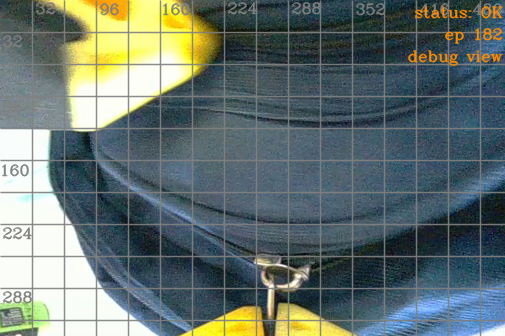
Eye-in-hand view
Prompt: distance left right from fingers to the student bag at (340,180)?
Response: right 1.8 centimeters

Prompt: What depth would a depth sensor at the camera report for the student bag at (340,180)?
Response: 9.5 centimeters

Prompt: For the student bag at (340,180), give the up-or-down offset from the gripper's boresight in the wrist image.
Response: up 3.3 centimeters

